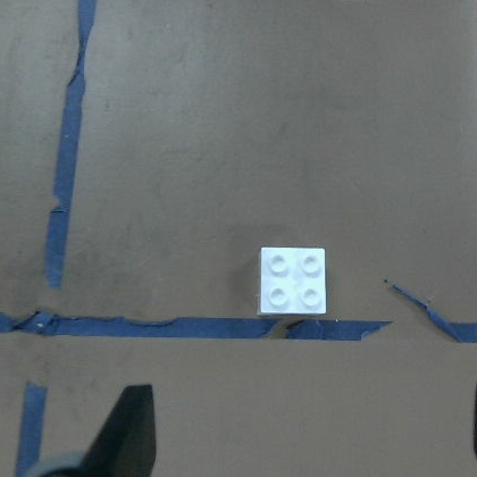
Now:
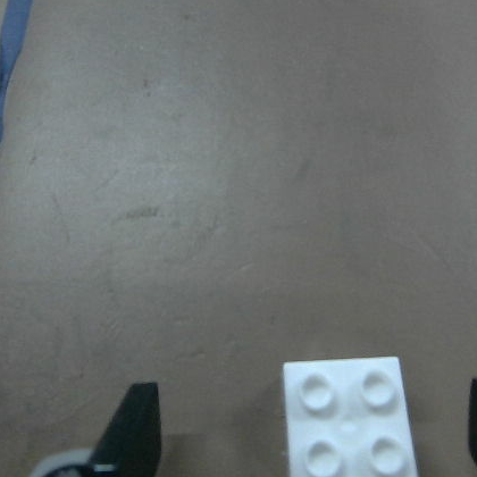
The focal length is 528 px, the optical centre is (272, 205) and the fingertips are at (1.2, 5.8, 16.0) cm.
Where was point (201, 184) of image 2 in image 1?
[217, 134]
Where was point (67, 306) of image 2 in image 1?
[133, 205]
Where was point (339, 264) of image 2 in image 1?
[299, 191]
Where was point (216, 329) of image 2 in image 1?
[222, 225]
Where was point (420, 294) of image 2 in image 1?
[344, 213]
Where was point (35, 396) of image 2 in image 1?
[117, 256]
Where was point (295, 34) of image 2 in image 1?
[286, 27]
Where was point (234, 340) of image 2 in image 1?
[233, 232]
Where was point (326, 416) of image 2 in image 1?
[282, 276]
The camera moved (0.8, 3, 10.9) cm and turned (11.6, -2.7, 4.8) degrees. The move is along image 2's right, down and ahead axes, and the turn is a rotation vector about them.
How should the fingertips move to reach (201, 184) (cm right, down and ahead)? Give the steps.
In image 1: (217, 134)
Lens distortion: small
Corrected for the turn = (217, 134) rotated by (-11.6, 2.7, -4.8) degrees = (241, 245)
Parallax in y = 245 - 184 = 61 px
Pixels from centre = 245 - 205 = 40 px
Depth = (focal length * move down - pixels from centre * move ahead) / parallax = (528 * 3 - 40 * 10.9) / 61 = (1584 - 436) / 61 = 1148 / 61 = 18.8 cm
Right of the camera = (x - centre x) * depth / focal length = (201 - 272) * 18.8 / 528 = -2.5 cm
Down from the camera = (y - centre y) * depth / focal length = (184 - 205) * 18.8 / 528 = -0.7 cm
From the fingertips = (right, down, depth) - fingertips = (-2.5, -0.7, 18.8) - (1.2, 5.8, 16.0) = (-3.7, -6.5, 2.8) cm
Between the fingers? no
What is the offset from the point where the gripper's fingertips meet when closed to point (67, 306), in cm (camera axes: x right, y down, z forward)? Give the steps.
In image 1: (133, 205)
Lens distortion: small
Corrected for the turn = (133, 205) rotated by (-11.6, 2.7, -4.8) degrees = (162, 324)
Parallax in x = 162 - 67 = 95 px
Pixels from centre = 162 - 272 = -110 px
Depth = (focal length * move right - pixels from centre * move ahead) / parallax = (528 * 0.8 - (-110) * 10.9) / 95 = (422.4 - (-1199)) / 95 = 1621.4 / 95 = 17.1 cm
Right of the camera = (x - centre x) * depth / focal length = (67 - 272) * 17.1 / 528 = -6.6 cm
Down from the camera = (y - centre y) * depth / focal length = (306 - 205) * 17.1 / 528 = 3.3 cm
From the fingertips = (right, down, depth) - fingertips = (-6.6, 3.3, 17.1) - (1.2, 5.8, 16.0) = (-7.8, -2.5, 1.1) cm
Between the fingers? no
